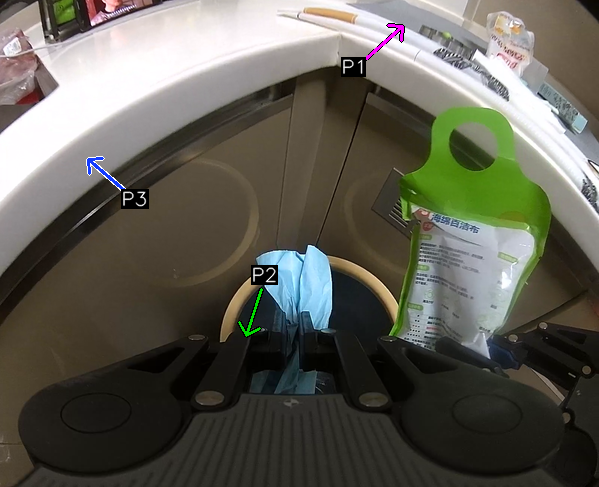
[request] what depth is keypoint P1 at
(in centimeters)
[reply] 26 cm
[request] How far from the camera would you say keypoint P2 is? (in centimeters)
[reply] 10 cm
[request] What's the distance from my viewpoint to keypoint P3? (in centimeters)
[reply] 12 cm
